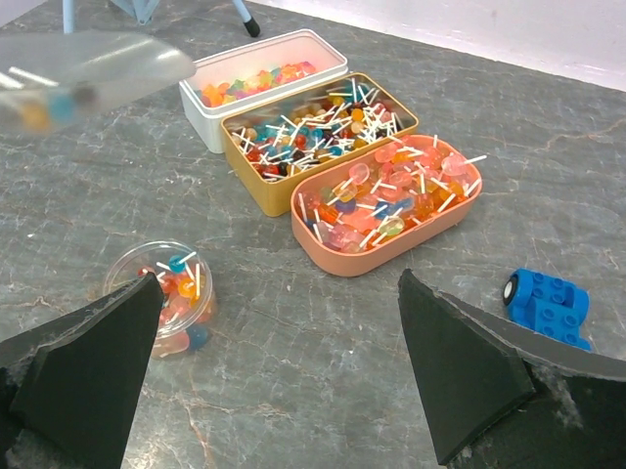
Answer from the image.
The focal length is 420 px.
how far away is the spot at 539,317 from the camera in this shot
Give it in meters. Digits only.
0.34
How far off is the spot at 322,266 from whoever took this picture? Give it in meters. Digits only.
0.39
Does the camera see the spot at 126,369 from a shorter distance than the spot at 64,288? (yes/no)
yes
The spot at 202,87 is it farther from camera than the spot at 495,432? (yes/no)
yes
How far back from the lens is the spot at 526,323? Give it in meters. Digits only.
0.35
